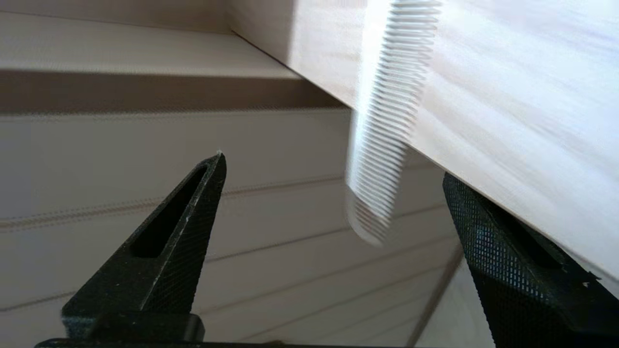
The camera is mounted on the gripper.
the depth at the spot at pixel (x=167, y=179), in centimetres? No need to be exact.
38 centimetres
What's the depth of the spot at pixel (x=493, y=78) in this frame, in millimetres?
83 millimetres
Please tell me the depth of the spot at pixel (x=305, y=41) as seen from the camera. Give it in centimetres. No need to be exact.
16 centimetres
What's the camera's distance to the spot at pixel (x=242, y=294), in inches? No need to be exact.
22 inches
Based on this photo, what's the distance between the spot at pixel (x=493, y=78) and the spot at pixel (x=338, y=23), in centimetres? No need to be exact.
7 centimetres
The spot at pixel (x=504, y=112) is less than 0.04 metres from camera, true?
No
